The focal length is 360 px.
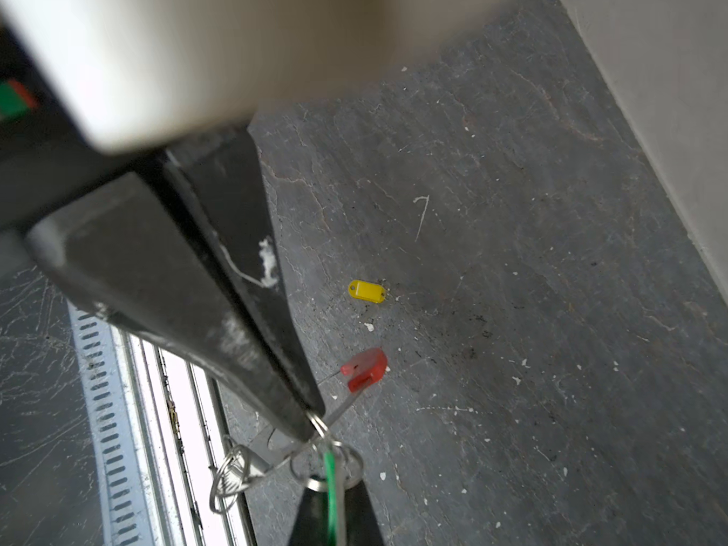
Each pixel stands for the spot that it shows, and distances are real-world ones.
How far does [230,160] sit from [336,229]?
409mm

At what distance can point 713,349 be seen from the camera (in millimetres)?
541

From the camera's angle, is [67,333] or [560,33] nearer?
[67,333]

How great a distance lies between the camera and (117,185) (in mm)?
62

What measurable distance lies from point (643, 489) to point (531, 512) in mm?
151

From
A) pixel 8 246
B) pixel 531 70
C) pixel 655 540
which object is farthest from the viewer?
pixel 531 70

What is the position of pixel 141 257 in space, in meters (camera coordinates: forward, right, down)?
(0.065, -0.042, -0.003)

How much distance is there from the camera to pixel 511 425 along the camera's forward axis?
1.499ft

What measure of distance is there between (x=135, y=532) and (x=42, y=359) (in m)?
0.203

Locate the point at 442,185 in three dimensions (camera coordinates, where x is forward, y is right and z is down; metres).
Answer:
(0.532, 0.109, -0.116)

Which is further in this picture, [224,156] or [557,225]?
[557,225]

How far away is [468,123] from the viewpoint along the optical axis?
22.48 inches

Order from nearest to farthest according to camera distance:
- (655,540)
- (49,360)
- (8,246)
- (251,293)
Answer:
(8,246) < (251,293) < (49,360) < (655,540)

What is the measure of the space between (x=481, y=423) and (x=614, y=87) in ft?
1.872

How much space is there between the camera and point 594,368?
498mm

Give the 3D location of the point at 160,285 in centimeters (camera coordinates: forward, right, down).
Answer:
(6.8, -4.0, 0.2)

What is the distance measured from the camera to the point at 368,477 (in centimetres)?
40.9

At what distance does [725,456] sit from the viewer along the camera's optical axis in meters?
0.500

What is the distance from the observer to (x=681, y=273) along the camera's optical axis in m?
0.565

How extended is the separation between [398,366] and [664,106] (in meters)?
0.564

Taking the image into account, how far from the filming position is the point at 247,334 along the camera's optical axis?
0.084 metres

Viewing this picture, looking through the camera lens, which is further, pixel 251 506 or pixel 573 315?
pixel 573 315

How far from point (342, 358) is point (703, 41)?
63.6cm
